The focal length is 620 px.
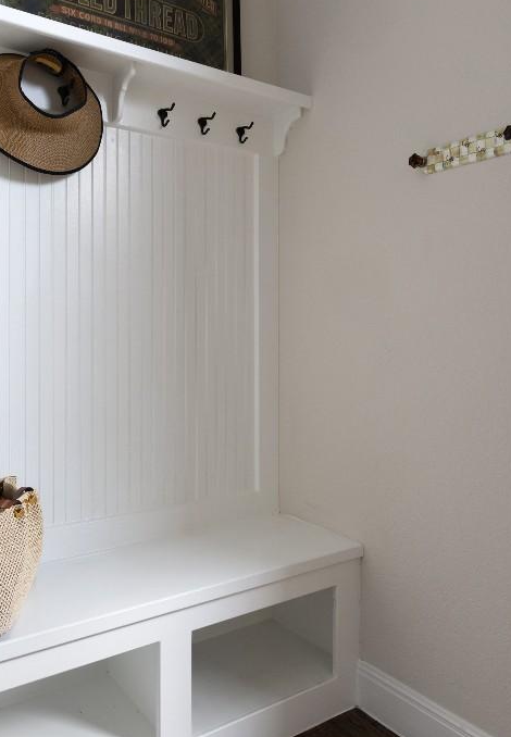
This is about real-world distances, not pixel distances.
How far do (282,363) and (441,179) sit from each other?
2.75 ft

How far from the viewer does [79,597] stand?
149 centimetres

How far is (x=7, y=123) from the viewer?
5.11ft

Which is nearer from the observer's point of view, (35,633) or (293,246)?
(35,633)

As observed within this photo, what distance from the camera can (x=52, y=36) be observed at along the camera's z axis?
59.8 inches

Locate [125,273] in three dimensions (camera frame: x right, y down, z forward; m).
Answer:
(-0.39, -0.29, 1.85)

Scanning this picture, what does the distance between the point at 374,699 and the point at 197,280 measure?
4.54 ft

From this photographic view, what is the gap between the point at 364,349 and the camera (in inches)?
73.4

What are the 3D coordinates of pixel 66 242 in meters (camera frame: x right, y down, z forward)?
(-0.53, -0.35, 1.74)

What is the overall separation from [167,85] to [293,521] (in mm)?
1442

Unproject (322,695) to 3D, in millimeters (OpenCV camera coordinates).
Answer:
(195, 955, 1820)

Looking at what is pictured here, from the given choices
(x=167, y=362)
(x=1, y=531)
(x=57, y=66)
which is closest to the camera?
(x=1, y=531)

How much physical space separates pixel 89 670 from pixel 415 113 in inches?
73.3

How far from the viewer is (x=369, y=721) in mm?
1829

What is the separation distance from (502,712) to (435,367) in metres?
0.86

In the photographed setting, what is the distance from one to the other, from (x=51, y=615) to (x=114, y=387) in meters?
0.68

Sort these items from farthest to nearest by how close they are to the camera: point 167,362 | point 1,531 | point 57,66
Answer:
point 167,362, point 57,66, point 1,531

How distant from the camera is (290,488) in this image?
7.11ft

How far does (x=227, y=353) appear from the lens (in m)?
2.09

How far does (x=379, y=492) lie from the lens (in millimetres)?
1833

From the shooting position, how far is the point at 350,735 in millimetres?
1764

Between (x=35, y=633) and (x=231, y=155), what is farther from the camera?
(x=231, y=155)

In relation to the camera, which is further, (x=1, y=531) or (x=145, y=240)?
(x=145, y=240)
